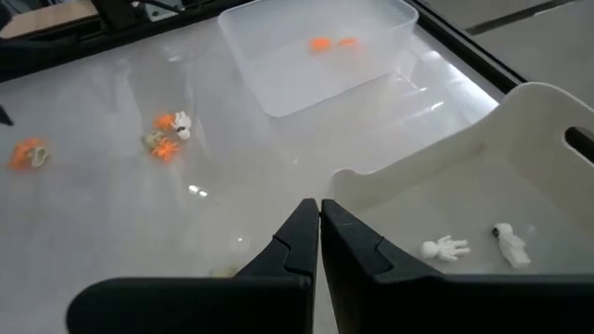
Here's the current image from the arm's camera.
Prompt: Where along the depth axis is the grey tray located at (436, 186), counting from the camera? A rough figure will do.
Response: roughly 0.26 metres

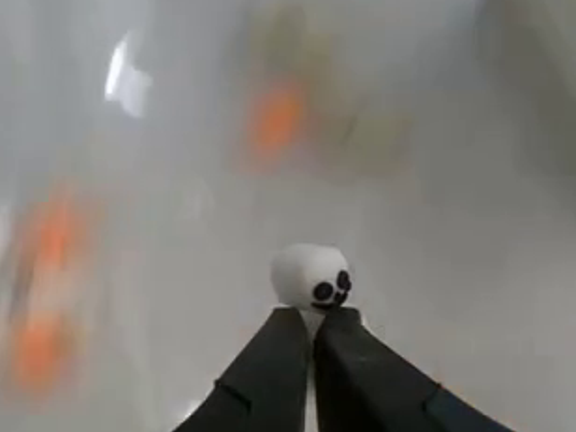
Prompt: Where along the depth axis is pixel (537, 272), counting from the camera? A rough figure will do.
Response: roughly 0.22 metres

